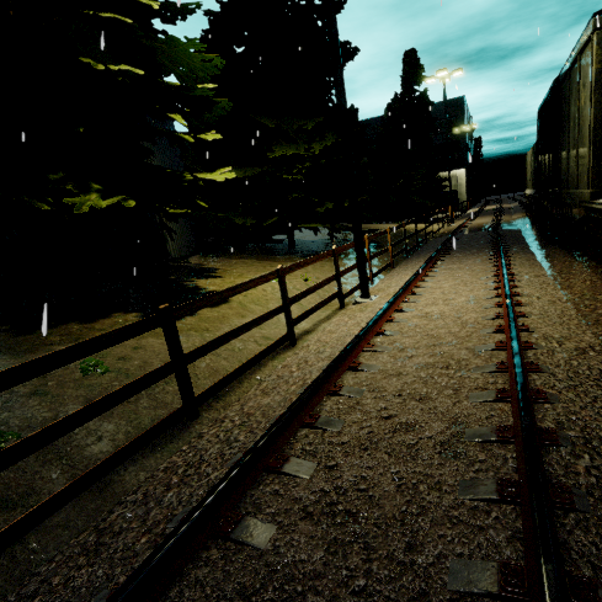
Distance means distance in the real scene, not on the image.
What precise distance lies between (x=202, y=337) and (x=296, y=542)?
462 centimetres

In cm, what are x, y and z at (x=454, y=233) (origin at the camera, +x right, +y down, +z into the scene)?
(816, -353, 2038)

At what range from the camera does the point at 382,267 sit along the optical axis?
12531 mm

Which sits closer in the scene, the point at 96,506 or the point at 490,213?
the point at 96,506

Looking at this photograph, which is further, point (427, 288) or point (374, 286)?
point (374, 286)

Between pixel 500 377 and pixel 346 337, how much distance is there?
2.71 meters

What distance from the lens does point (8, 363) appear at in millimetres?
5561

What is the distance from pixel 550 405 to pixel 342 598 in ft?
8.38

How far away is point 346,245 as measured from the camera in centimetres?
971

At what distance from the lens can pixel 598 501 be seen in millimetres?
2250

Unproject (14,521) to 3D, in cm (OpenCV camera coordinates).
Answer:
(-214, 166, 306)

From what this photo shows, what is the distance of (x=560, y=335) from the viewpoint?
5.03m

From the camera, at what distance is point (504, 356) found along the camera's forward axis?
4606 mm

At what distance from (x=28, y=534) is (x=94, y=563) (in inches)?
32.9

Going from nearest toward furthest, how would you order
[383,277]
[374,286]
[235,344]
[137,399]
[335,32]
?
[137,399] < [235,344] < [335,32] < [374,286] < [383,277]

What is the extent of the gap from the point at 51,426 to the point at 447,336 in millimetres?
4834

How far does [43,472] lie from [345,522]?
281 cm

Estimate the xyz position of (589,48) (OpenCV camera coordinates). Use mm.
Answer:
(5972, -5201, 7986)

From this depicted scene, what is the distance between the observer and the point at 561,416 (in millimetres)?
3172

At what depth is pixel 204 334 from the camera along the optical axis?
688cm

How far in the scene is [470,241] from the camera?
54.3 feet

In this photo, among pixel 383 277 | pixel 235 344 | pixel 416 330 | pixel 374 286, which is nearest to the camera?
pixel 416 330

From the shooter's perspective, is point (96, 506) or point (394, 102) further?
point (394, 102)
